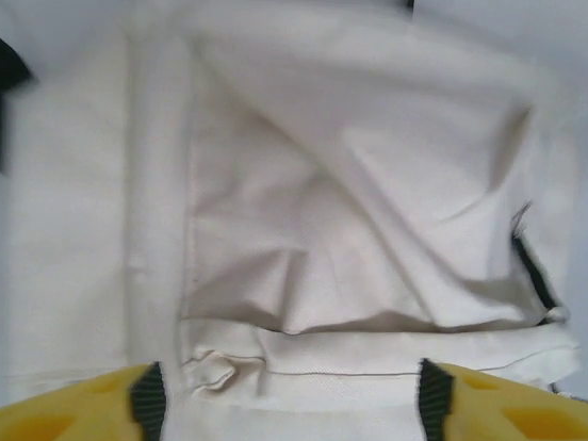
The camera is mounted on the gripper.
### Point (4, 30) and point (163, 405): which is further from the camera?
Point (4, 30).

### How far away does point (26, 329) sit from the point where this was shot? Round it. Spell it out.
Nineteen centimetres.

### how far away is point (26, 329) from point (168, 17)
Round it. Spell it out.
Seventeen centimetres.

